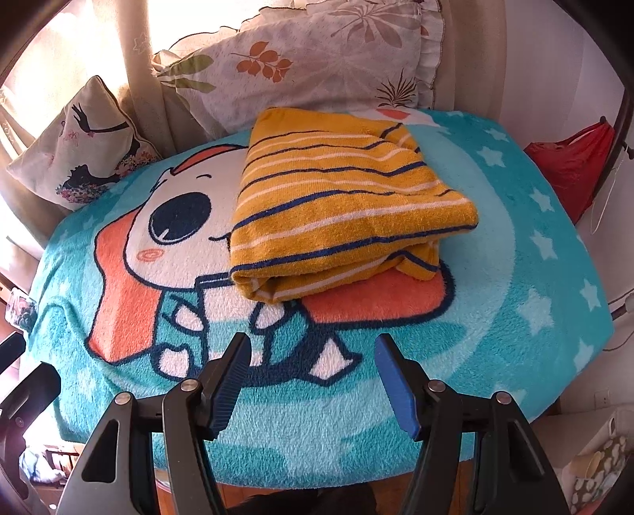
**Question:** Where in the image can you see a fluffy teal cartoon blanket?
**Answer:** x=515, y=277

**Question:** Report the depth value at the folded yellow striped garment at x=340, y=205. Give it in mm. Just the number.
**Answer:** 164

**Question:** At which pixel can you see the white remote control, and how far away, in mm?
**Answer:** Not in this picture

**Question:** Please verify whether the lens is less than 440 millimeters from point x=287, y=191. Answer yes or no.
**Answer:** Yes

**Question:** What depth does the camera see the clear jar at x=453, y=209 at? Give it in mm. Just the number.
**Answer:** Not in the image

